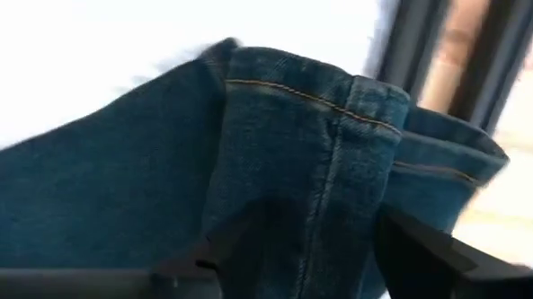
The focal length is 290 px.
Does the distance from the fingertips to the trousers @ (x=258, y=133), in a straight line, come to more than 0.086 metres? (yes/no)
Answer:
No
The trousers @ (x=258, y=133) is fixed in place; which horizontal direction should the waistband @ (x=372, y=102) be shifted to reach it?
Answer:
left
